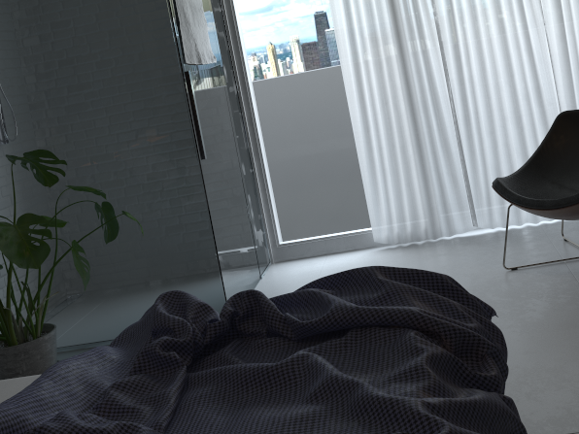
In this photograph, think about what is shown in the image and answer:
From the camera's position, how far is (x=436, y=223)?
523 cm

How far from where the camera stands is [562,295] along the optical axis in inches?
150

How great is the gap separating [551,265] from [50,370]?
288 centimetres

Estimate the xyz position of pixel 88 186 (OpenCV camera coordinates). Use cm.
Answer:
(-94, -14, 405)

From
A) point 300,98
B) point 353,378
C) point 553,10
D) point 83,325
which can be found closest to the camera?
point 353,378

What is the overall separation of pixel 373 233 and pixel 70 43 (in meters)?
2.17

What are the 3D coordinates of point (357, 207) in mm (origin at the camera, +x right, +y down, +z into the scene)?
(428, -64, 5405)

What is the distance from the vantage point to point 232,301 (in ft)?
7.57

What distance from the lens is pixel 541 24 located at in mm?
4896

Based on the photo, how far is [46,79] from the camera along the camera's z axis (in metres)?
4.22

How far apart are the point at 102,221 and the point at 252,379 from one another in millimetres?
2267

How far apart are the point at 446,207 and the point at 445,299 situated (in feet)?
10.1

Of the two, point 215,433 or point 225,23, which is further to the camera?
point 225,23

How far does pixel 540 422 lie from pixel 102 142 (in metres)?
2.48

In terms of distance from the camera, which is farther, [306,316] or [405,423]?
[306,316]

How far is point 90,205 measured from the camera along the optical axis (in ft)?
14.2

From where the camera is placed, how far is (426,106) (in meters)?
5.09

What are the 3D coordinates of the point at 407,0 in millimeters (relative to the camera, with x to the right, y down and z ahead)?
(706, -1285, 4992)

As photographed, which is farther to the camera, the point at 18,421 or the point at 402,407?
the point at 18,421

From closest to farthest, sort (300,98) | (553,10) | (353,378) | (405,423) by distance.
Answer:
(405,423) < (353,378) < (553,10) < (300,98)

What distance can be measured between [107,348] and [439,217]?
127 inches

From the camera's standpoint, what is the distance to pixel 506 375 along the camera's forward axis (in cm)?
202

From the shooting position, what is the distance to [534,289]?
3.97 meters
